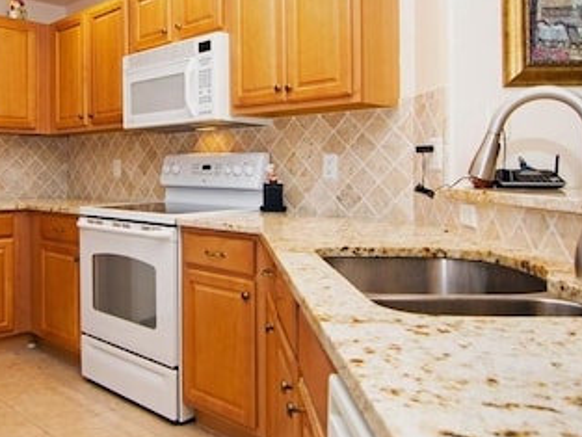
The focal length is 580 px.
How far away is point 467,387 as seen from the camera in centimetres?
71

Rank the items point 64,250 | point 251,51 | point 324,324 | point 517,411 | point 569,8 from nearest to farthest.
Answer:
point 517,411
point 324,324
point 569,8
point 251,51
point 64,250

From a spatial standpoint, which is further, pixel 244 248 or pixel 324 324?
pixel 244 248

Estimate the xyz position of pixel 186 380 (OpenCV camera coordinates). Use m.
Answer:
(-0.44, 0.67, 2.46)

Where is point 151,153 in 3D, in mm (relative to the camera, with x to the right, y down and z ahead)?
(-867, -403, 3504)

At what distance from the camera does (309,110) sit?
2.54m

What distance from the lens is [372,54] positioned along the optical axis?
2.32 metres

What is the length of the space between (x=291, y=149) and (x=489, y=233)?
1169 mm

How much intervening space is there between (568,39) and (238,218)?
1.34m

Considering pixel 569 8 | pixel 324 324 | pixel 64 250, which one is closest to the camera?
pixel 324 324

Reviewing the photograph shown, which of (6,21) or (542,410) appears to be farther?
(6,21)

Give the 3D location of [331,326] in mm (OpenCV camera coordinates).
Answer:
(55, 160, 925)

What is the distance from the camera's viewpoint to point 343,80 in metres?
2.29

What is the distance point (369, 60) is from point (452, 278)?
951 mm

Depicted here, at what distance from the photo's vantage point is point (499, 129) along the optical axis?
4.31ft

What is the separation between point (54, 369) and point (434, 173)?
2.20 meters

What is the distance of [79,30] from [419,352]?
10.6ft

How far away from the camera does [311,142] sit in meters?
2.78

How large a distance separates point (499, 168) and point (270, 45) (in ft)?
3.38

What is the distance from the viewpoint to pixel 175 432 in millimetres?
2441

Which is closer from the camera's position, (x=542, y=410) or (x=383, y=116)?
(x=542, y=410)

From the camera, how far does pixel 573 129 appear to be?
86.3 inches

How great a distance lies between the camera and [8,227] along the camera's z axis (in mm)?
3239
